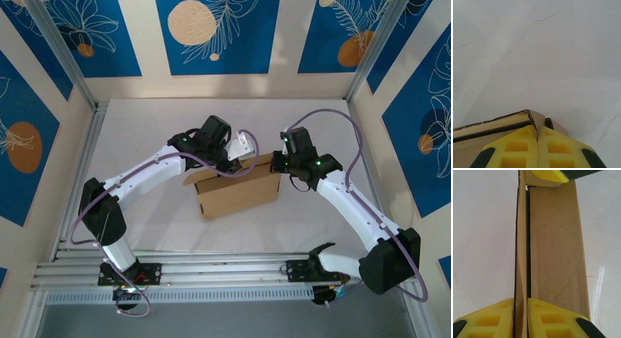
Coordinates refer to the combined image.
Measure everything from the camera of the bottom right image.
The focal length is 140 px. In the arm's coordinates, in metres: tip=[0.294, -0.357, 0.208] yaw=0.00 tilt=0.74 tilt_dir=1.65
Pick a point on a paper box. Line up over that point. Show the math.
Paper box: pixel (556, 240)
Going straight down, the gripper lands at: (521, 304)
Gap right in the image ≈ 0.033 m
Gap up in the image ≈ 0.056 m
Image right, in the arm's axes = (cos(yaw), sin(yaw)) = (cos(0.00), sin(0.00)) = (1.000, 0.000)
Image up, in the arm's axes = (-sin(yaw), cos(yaw)) = (0.000, 1.000)
Move = gap right · image right + gap up · image up = 0.033 · (1.000, 0.000) + 0.056 · (0.000, 1.000) = (0.033, 0.056) m
Goal = tip + move = (0.294, -0.357) + (0.033, 0.056) = (0.327, -0.301) m
Length of the move = √(0.033² + 0.056²) = 0.065 m
Already lined up (within 0.02 m)? 0.065 ≥ 0.02, so no
